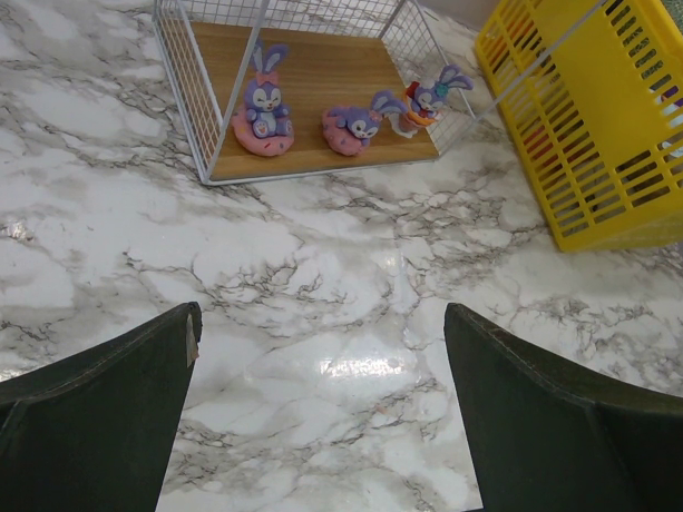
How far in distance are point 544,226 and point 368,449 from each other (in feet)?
1.328

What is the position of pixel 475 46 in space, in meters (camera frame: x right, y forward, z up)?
(0.217, 0.707, 0.341)

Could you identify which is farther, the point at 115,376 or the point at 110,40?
the point at 110,40

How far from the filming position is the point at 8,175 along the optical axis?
33.3 cm

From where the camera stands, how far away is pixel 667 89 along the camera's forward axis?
0.448m

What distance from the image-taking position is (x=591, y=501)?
0.214 ft

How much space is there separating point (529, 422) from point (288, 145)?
381 mm

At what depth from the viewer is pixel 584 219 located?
1.798ft

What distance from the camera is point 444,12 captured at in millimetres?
722

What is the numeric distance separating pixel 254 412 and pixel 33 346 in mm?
163

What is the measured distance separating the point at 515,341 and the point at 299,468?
0.945ft

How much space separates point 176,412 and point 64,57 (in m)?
0.402

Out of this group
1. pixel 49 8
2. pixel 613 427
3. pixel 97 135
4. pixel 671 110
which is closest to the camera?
pixel 613 427

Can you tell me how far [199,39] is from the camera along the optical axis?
44.6 centimetres

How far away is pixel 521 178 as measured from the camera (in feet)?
2.056

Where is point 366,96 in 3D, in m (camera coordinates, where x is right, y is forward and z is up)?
(0.029, 0.526, 0.193)

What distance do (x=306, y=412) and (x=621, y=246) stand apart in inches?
20.85

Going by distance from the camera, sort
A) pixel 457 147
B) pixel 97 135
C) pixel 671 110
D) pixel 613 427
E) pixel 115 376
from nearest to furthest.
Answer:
pixel 613 427 < pixel 115 376 < pixel 97 135 < pixel 671 110 < pixel 457 147

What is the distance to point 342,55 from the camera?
1.761ft

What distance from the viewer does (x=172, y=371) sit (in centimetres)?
12.6

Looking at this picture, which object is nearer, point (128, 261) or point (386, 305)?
point (128, 261)

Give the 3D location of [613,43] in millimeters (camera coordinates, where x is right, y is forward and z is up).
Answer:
(312, 498, 244)

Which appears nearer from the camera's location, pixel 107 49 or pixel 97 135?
pixel 97 135
